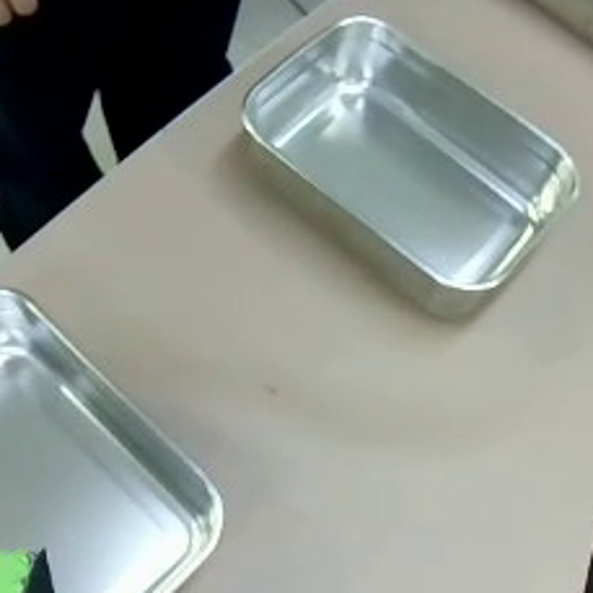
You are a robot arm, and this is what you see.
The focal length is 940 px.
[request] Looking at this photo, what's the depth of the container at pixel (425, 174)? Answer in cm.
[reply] Close to 57.7 cm.
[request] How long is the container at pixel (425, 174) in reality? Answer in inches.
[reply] around 7.5 in
